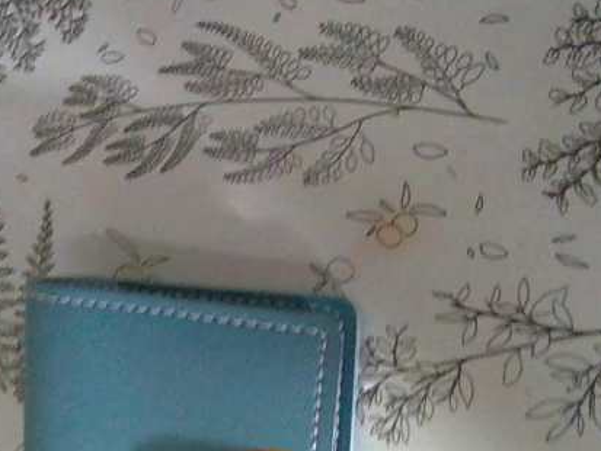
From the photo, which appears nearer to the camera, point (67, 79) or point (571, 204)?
point (571, 204)

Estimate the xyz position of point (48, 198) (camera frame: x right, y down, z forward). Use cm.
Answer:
(-6.5, -0.7, 14.1)

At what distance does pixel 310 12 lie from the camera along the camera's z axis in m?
0.12

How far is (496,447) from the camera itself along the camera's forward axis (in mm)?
116

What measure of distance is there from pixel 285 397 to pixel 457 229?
4.8cm

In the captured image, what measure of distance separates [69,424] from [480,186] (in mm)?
101

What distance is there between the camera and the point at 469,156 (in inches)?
4.60

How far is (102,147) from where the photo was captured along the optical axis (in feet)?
0.45

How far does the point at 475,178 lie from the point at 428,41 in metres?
0.03

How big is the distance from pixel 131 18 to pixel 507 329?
0.11 meters

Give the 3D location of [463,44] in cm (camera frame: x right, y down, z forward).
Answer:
(3.2, -3.5, 11.7)

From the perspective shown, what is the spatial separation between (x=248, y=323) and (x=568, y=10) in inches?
3.33

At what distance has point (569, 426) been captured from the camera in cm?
11.2

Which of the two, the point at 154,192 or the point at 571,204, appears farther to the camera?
the point at 154,192

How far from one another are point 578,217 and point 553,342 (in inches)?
0.96

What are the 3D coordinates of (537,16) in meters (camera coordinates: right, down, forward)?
(0.044, -0.039, 0.114)

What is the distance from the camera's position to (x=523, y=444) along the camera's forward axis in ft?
0.38

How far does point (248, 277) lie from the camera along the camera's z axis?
0.13 meters

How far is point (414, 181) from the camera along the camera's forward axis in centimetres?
11.9

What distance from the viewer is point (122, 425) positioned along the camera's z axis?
0.12 metres

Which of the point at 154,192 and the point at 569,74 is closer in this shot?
the point at 569,74
